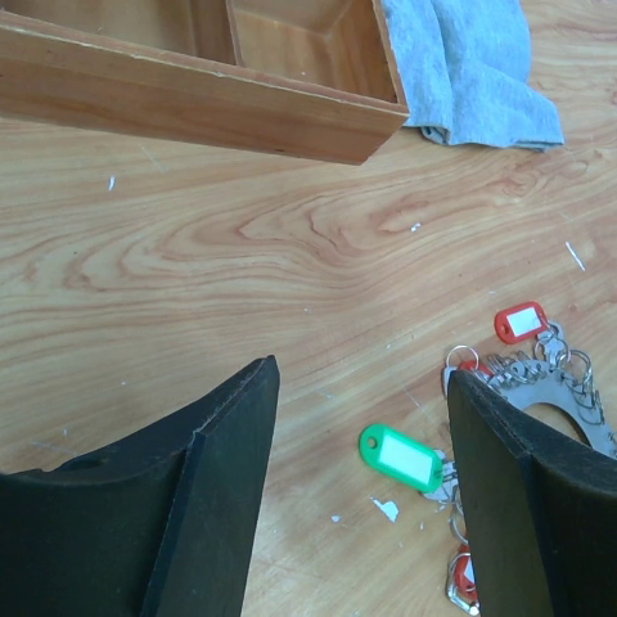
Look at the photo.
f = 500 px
[request] Would you say the green tag at x=402, y=458 is less than 70 mm from the gripper's fingertips? Answer yes or no.
[reply] no
[request] would 90 mm of forward travel leave the gripper short of the red tag at x=521, y=320
Answer yes or no.
[reply] yes
[request] Is the red tag at x=521, y=320 rightward of where the gripper currently is? Answer yes or no.
[reply] yes
